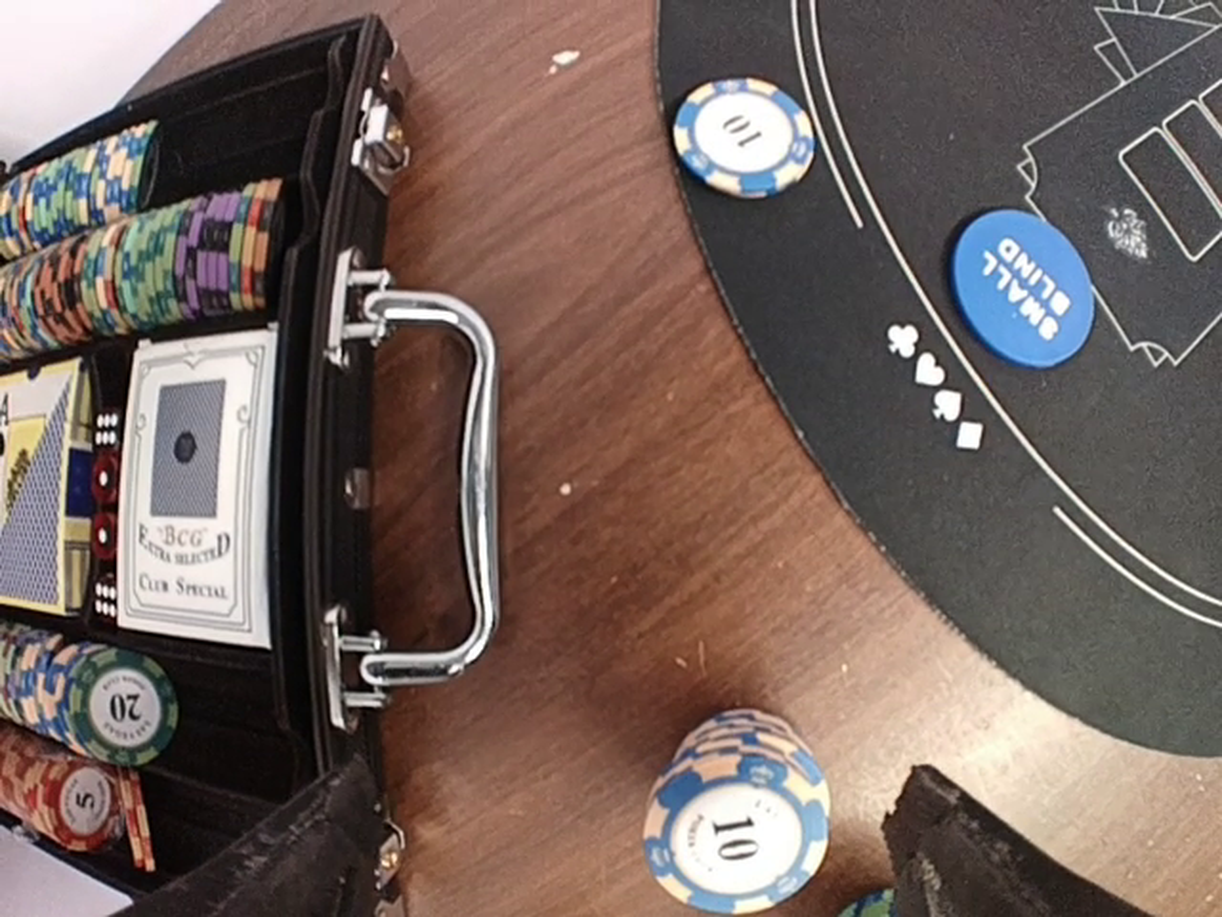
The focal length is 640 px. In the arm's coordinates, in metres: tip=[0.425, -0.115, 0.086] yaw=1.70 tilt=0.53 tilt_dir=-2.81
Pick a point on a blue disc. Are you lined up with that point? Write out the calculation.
Blue disc: pixel (1020, 277)
Going straight down, the gripper lands at: (667, 698)
Error right in the picture ≈ 0.105 m
Error up in the picture ≈ 0.116 m
Picture right, in the arm's axes = (cos(yaw), sin(yaw)) = (cos(1.70), sin(1.70)) = (-0.129, 0.992)
Picture up, in the arm's axes = (-sin(yaw), cos(yaw)) = (-0.992, -0.129)
Move = error right · picture right + error up · picture up = 0.105 · (-0.129, 0.992) + 0.116 · (-0.992, -0.129) = (-0.129, 0.089) m
New position = tip + move = (0.425, -0.115) + (-0.129, 0.089) = (0.296, -0.026) m
Length of the move = √((-0.129)² + 0.089²) = 0.157 m
Lined up (within 0.02 m)? 0.157 ≥ 0.02, so no
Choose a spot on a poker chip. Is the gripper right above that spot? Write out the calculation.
Poker chip: pixel (745, 138)
Going straight down, the gripper lands at: (667, 698)
Error right in the picture ≈ 0.024 m
Error up in the picture ≈ 0.156 m
Picture right, in the arm's axes = (cos(yaw), sin(yaw)) = (cos(1.70), sin(1.70)) = (-0.129, 0.992)
Picture up, in the arm's axes = (-sin(yaw), cos(yaw)) = (-0.992, -0.129)
Move = error right · picture right + error up · picture up = 0.024 · (-0.129, 0.992) + 0.156 · (-0.992, -0.129) = (-0.158, 0.004) m
New position = tip + move = (0.425, -0.115) + (-0.158, 0.004) = (0.267, -0.111) m
Length of the move = √((-0.158)² + 0.004²) = 0.158 m
Lined up (within 0.02 m)? 0.158 ≥ 0.02, so no
